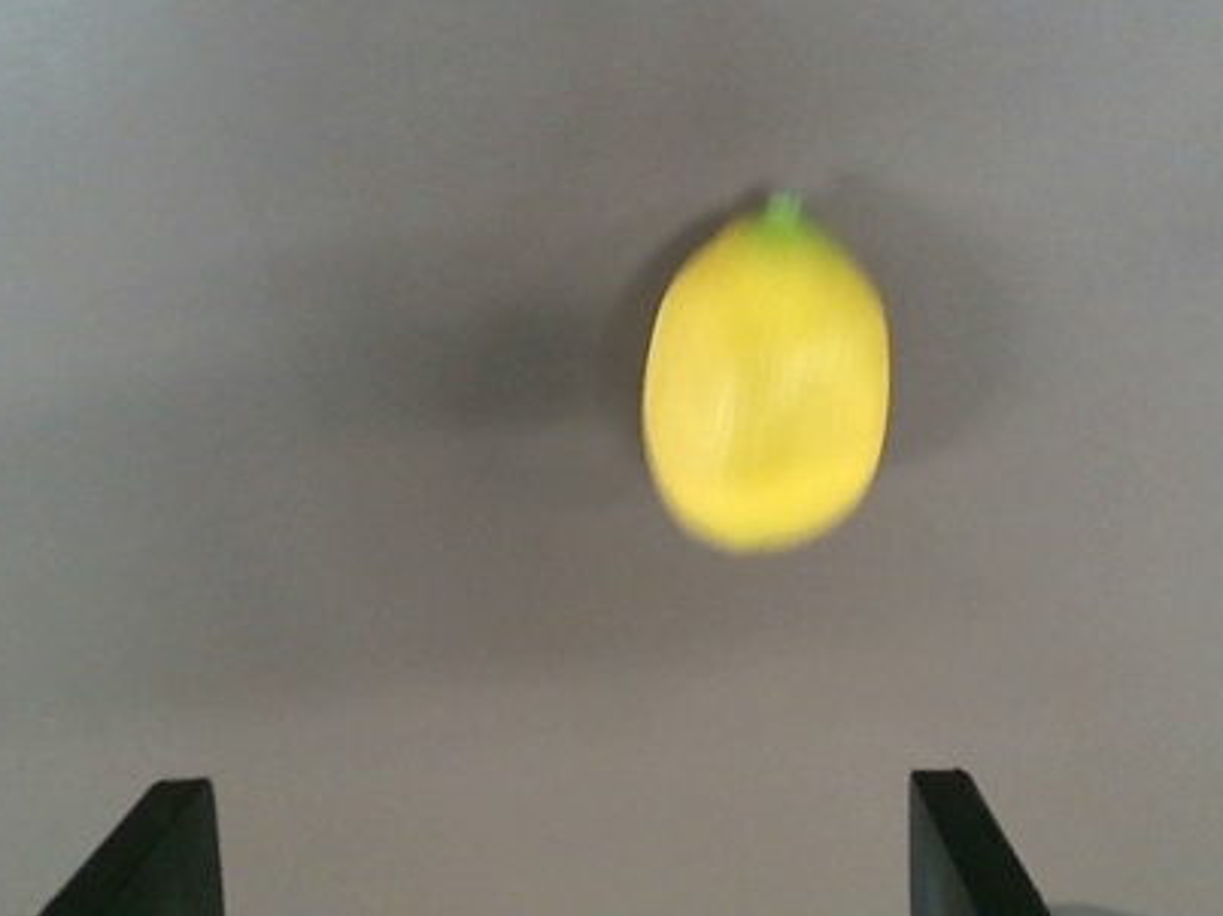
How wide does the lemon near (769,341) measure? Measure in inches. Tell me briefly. Edge to edge, the lemon near (769,341) spans 2.3 inches.
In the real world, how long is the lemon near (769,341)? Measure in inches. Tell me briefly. The object referred to as the lemon near (769,341) is roughly 3.4 inches long.
